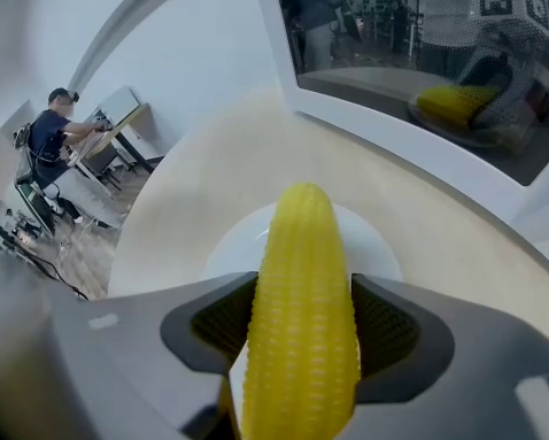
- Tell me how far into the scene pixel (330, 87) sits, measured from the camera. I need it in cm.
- 15.3 cm.
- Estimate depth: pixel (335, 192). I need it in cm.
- 16.1 cm.
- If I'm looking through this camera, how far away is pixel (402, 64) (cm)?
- 7.5 cm.
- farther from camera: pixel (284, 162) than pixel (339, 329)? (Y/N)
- Y.
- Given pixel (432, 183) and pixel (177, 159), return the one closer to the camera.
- Pixel (432, 183).
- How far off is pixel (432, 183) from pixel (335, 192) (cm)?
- 10.1 cm.
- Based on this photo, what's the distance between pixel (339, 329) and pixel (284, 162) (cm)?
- 18.0 cm.
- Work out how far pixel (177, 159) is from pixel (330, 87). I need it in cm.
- 29.1 cm.
